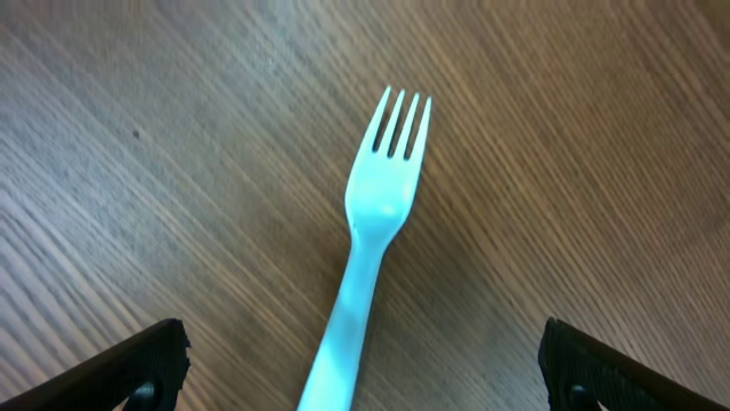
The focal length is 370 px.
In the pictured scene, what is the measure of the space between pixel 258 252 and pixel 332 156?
0.155 feet

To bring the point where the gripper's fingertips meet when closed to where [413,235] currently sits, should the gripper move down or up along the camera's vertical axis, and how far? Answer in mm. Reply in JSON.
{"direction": "up", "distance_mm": 22}

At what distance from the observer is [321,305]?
149 millimetres

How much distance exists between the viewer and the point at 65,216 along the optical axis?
0.452 feet

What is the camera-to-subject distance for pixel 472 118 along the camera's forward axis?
14.1 centimetres

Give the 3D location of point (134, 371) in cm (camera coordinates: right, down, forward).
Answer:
(-4.7, 3.3, 7.4)

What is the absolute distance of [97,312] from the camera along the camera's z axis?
0.144 m

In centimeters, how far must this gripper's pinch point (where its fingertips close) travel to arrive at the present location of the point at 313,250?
5.6

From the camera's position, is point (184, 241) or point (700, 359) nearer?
point (184, 241)

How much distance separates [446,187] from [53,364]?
6.75 inches

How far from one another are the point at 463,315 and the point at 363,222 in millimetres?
59

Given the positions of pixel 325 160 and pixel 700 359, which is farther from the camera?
pixel 700 359

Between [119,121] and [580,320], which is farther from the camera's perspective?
[580,320]

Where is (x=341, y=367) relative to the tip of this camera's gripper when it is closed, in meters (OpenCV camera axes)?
(-0.008, 0.028, 0.047)

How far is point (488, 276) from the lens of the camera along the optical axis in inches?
5.96

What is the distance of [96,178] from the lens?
5.36 inches

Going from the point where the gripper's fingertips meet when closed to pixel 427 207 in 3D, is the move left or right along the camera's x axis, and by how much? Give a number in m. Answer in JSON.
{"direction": "right", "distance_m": 0.025}

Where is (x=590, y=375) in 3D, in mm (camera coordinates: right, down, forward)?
(46, 34, 74)

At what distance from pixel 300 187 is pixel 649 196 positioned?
142 millimetres

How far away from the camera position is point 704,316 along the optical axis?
0.160 metres

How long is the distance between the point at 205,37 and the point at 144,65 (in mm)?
24

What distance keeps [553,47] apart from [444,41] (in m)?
0.042

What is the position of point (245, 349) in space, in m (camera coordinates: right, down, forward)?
(-0.049, 0.058, 0.150)

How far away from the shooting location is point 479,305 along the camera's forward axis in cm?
15.3

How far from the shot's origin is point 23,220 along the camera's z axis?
137mm
